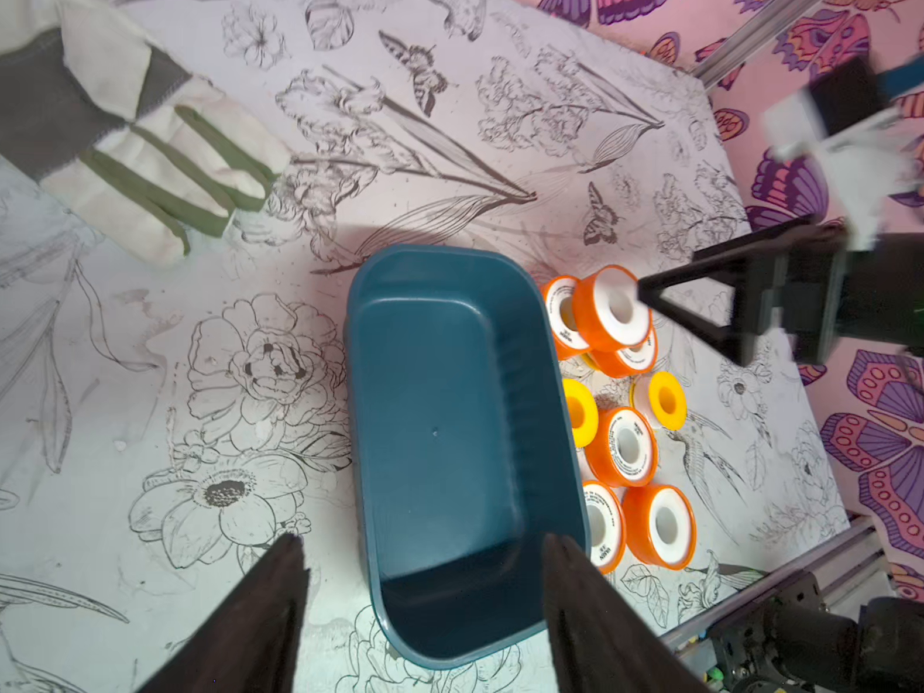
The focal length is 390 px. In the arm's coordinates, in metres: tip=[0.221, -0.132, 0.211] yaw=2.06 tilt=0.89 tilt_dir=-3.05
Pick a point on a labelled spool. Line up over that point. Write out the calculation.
Labelled spool: pixel (557, 291)
Going straight down, the gripper lands at: (299, 508)
Gap right in the picture ≈ 0.200 m
Gap up in the picture ≈ 0.167 m
Picture right, in the arm's axes = (cos(yaw), sin(yaw)) = (cos(2.06), sin(2.06)) = (-0.470, 0.883)
Picture up, in the arm's axes = (-sin(yaw), cos(yaw)) = (-0.883, -0.470)
Move = gap right * picture right + gap up * picture up = 0.200 * (-0.470, 0.883) + 0.167 * (-0.883, -0.470) = (-0.241, 0.098) m
New position = tip + move = (0.221, -0.132) + (-0.241, 0.098) = (-0.020, -0.034) m
Distance to move = sqrt((-0.241)^2 + 0.098^2) = 0.260 m
Already lined up (within 0.02 m)? 0.260 >= 0.02, so no
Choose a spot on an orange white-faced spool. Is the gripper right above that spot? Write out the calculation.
Orange white-faced spool: pixel (611, 316)
Going straight down, the gripper lands at: (299, 508)
Gap right in the picture ≈ 0.233 m
Gap up in the picture ≈ 0.140 m
Picture right, in the arm's axes = (cos(yaw), sin(yaw)) = (cos(2.06), sin(2.06)) = (-0.470, 0.883)
Picture up, in the arm's axes = (-sin(yaw), cos(yaw)) = (-0.883, -0.470)
Move = gap right * picture right + gap up * picture up = 0.233 * (-0.470, 0.883) + 0.140 * (-0.883, -0.470) = (-0.233, 0.140) m
New position = tip + move = (0.221, -0.132) + (-0.233, 0.140) = (-0.012, 0.008) m
Distance to move = sqrt((-0.233)^2 + 0.140^2) = 0.272 m
Lined up (within 0.02 m)? 0.272 >= 0.02, so no
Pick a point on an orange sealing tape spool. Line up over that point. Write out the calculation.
Orange sealing tape spool: pixel (658, 513)
Going straight down, the gripper lands at: (299, 508)
Gap right in the picture ≈ 0.343 m
Gap up in the picture ≈ -0.015 m
Picture right, in the arm's axes = (cos(yaw), sin(yaw)) = (cos(2.06), sin(2.06)) = (-0.470, 0.883)
Picture up, in the arm's axes = (-sin(yaw), cos(yaw)) = (-0.883, -0.470)
Move = gap right * picture right + gap up * picture up = 0.343 * (-0.470, 0.883) + (-0.015) * (-0.883, -0.470) = (-0.148, 0.310) m
New position = tip + move = (0.221, -0.132) + (-0.148, 0.310) = (0.073, 0.178) m
Distance to move = sqrt((-0.148)^2 + 0.310^2) = 0.344 m
Already lined up (within 0.02 m)? 0.344 >= 0.02, so no
